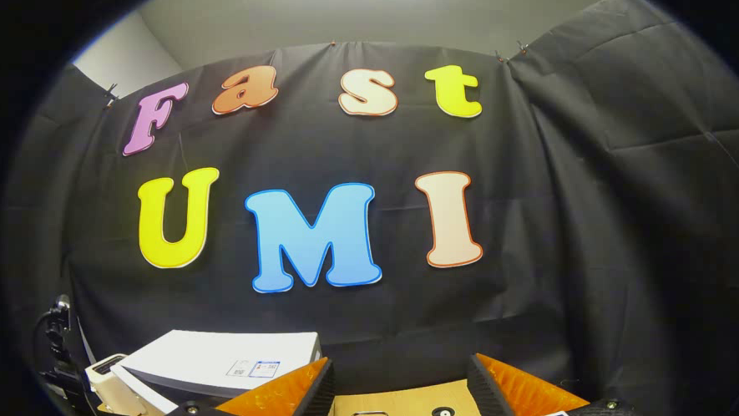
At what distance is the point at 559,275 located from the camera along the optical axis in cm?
63.7

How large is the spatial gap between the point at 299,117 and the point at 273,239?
1.384 feet

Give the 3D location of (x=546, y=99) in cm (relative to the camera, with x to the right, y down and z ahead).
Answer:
(59.9, -47.3, 72.7)

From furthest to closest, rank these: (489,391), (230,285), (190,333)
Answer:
(230,285) > (190,333) > (489,391)

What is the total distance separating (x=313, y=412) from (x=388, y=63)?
3.532ft

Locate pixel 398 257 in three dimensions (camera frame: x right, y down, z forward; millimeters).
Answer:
(80, 155, 724)

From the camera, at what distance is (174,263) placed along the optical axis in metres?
0.61

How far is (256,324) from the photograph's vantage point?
25.02 inches

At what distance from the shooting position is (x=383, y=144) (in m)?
0.79

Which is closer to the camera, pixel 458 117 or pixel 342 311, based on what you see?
pixel 342 311

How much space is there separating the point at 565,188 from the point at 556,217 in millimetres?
110

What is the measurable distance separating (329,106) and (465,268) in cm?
70.4

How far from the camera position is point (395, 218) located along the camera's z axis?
749 mm

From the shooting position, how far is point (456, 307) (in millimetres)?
694

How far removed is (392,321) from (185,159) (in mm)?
844

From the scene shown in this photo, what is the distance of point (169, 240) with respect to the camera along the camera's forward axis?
62.5cm

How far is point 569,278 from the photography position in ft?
1.97

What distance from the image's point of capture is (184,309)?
23.56 inches

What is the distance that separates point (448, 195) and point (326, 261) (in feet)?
1.35

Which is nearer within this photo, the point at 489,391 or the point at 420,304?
the point at 489,391

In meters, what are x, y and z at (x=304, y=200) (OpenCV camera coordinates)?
(-0.180, -0.028, 0.726)

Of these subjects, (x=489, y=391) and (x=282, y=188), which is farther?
(x=282, y=188)

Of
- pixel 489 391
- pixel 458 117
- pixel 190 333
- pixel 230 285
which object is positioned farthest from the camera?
pixel 458 117
